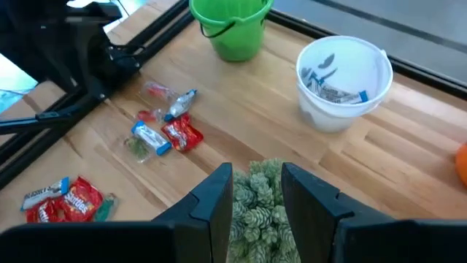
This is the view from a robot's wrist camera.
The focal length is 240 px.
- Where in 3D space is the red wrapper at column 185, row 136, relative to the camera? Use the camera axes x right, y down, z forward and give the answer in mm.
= (-103, 9, 467)
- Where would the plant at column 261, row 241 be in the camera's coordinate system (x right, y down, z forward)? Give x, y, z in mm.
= (27, 125, 268)
